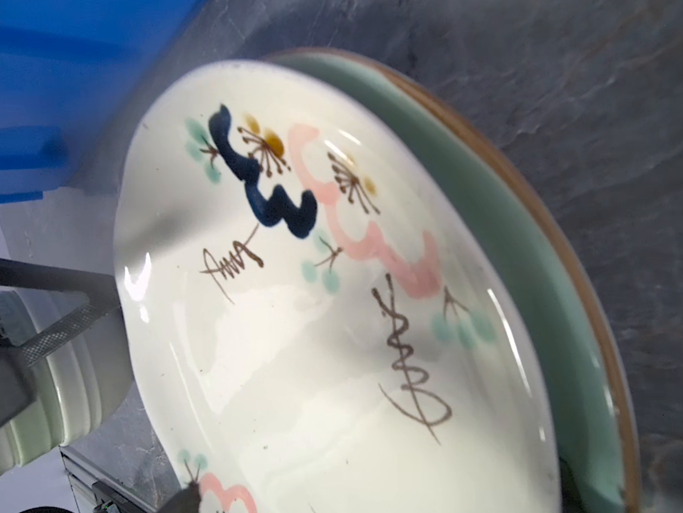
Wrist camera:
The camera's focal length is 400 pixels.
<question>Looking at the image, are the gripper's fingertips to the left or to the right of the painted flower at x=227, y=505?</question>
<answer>right</answer>
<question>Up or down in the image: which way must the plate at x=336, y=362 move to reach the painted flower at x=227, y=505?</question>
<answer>down</answer>
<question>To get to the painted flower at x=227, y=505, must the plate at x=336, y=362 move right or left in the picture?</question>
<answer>left</answer>
